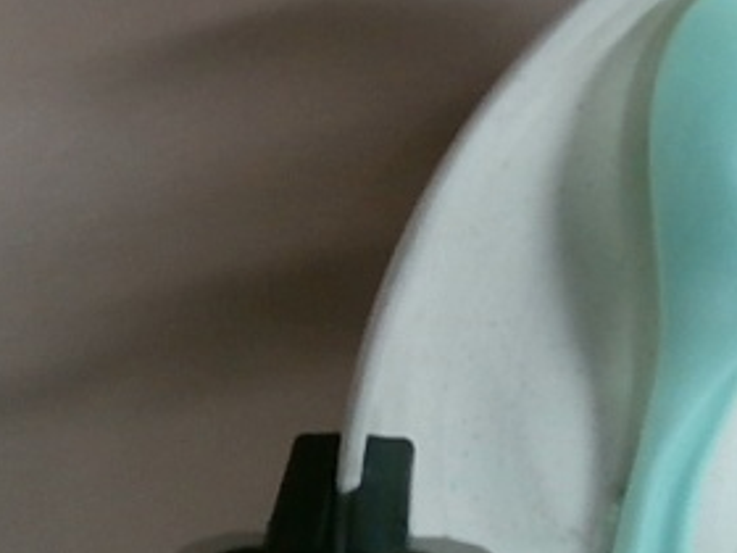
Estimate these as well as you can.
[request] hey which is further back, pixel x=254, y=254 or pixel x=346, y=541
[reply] pixel x=254, y=254
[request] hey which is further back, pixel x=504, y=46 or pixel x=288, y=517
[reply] pixel x=504, y=46
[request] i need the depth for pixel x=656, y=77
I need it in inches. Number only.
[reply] 6.0
